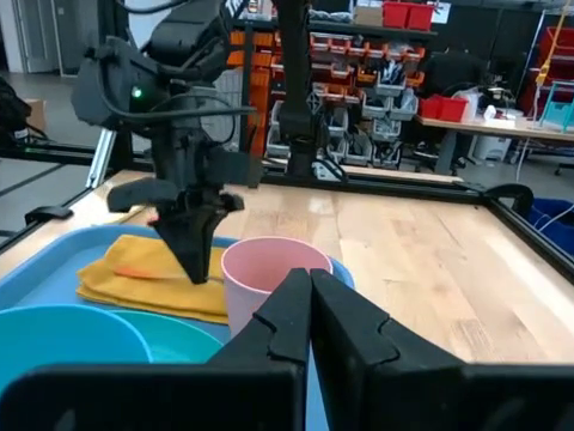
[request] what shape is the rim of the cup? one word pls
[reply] round
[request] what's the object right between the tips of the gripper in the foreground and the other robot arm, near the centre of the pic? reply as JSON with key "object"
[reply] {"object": "cup"}
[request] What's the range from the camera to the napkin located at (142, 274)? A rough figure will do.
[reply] About 0.4 m
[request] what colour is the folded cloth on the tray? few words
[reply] mustard yellow
